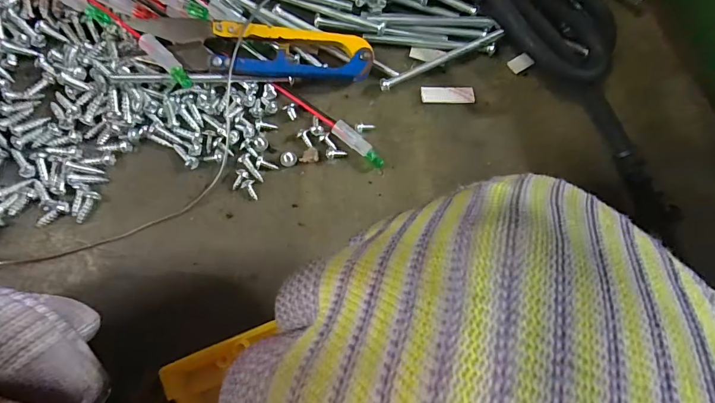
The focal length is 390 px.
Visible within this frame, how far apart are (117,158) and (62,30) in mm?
59

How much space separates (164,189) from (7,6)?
97mm

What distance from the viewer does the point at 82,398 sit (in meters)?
0.093

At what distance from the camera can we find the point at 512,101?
18.4 cm

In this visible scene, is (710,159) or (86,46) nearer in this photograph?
(86,46)

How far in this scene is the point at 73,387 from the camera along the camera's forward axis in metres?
0.092

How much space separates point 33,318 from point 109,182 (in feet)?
0.272

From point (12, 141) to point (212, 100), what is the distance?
0.080 meters

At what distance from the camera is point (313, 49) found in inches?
6.94

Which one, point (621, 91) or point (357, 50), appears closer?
point (357, 50)

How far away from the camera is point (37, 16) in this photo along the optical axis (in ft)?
0.532

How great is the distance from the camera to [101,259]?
160 mm

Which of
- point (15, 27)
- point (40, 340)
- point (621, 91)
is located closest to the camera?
point (40, 340)

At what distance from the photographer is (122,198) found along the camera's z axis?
6.47 inches

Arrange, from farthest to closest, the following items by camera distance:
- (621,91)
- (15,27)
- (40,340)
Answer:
(621,91), (15,27), (40,340)

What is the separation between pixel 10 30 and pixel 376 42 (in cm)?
15.3

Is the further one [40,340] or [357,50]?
[357,50]

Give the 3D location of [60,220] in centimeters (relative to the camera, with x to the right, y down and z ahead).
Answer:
(-12.1, 0.8, 15.9)

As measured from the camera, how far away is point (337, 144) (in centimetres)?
17.3

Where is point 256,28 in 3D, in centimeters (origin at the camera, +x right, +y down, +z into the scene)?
(-4.2, -7.3, 16.3)

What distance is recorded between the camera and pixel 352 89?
0.179m

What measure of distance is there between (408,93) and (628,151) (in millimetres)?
99

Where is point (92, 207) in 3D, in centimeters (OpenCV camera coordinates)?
(-10.9, 0.3, 16.1)
